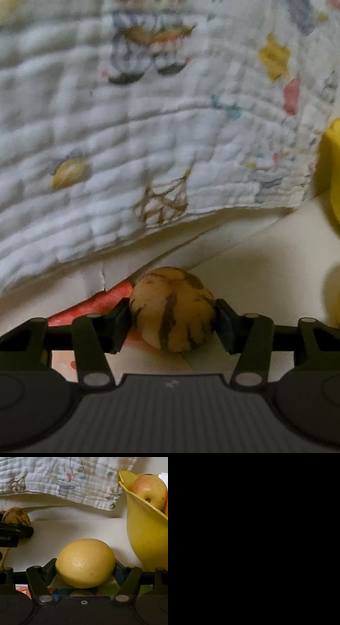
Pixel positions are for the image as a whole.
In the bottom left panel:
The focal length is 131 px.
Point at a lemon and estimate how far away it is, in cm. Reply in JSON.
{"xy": [85, 562], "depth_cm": 11.0}
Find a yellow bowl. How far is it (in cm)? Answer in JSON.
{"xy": [157, 542], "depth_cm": 11.2}
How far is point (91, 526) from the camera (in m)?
0.239
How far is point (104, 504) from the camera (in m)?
0.219
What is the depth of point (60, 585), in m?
0.141
